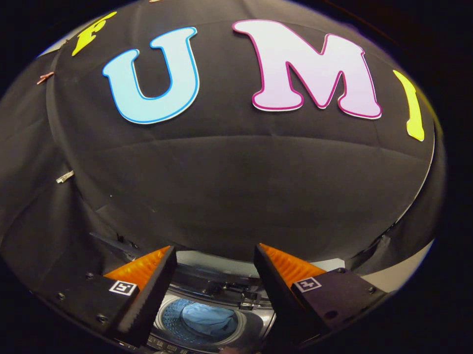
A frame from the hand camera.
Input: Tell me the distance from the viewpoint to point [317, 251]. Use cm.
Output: It's about 65.4cm away.
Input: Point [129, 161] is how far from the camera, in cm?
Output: Maybe 47.7cm.
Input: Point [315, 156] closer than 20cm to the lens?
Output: No.
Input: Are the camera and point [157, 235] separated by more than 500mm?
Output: Yes.
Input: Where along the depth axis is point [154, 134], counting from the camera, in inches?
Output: I'd say 16.1in.
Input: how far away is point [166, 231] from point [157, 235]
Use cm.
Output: It comes to 11.1cm.
